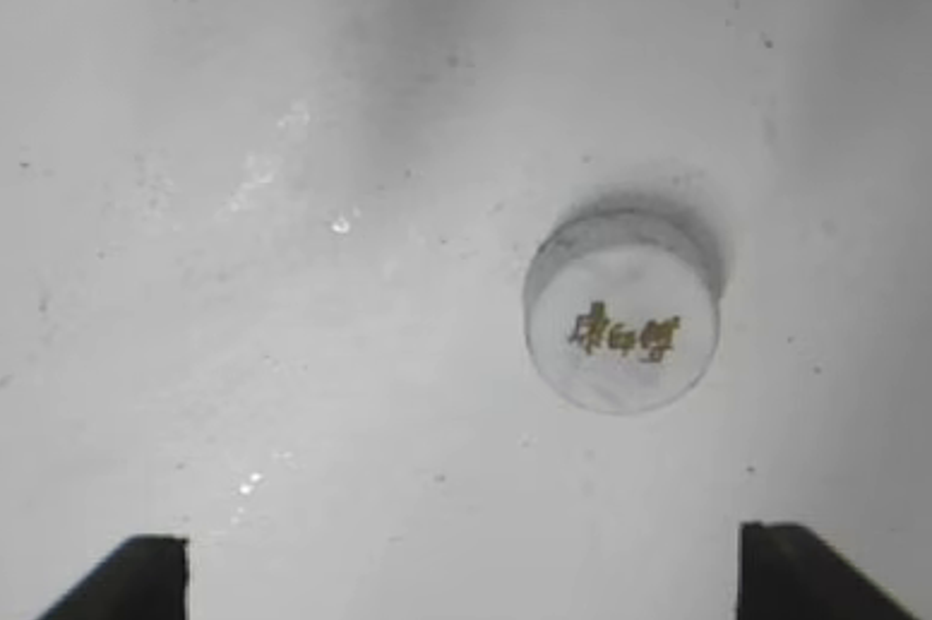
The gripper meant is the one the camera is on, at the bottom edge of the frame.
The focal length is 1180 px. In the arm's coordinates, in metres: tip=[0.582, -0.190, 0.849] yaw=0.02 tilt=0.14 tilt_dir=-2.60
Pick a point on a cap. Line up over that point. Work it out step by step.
Cap: at (623, 308)
Going straight down, the gripper lands at: (512, 312)
Gap right in the picture ≈ 0.016 m
Gap up in the picture ≈ 0.008 m
Picture right, in the arm's axes = (cos(yaw), sin(yaw)) = (cos(0.02), sin(0.02)) = (1.000, 0.020)
Picture up, in the arm's axes = (-sin(yaw), cos(yaw)) = (-0.020, 1.000)
Move = gap right × picture right + gap up × picture up = 0.016 × (1.000, 0.020) + 0.008 × (-0.020, 1.000) = (0.016, 0.008) m
Goal = tip + move = (0.582, -0.190) + (0.016, 0.008) = (0.598, -0.182) m
Distance to move = √(0.016² + 0.008²) = 0.018 m
Lined up before moving (within 0.02 m)? 0.018 < 0.02, so yes
